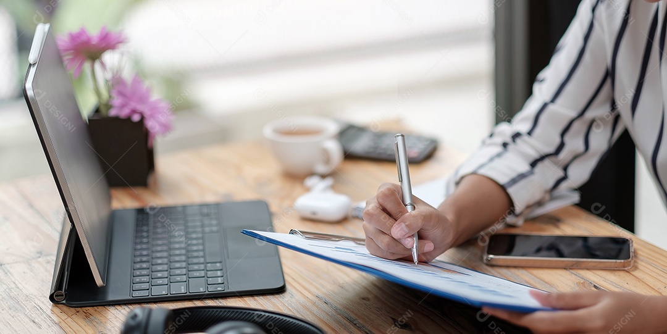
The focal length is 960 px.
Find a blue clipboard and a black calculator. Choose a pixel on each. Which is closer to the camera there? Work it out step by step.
Blue clipboard: at (401, 280), depth ~ 81.9 cm
Black calculator: at (383, 144), depth ~ 133.9 cm
Compare the depths: 81.9 < 133.9
Closer: blue clipboard
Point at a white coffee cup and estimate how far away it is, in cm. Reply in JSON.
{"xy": [305, 144], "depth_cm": 124.9}
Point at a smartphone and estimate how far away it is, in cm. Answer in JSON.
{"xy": [559, 251], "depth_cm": 100.4}
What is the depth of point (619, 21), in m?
1.126
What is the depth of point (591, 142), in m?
1.165
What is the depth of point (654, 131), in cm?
113.6
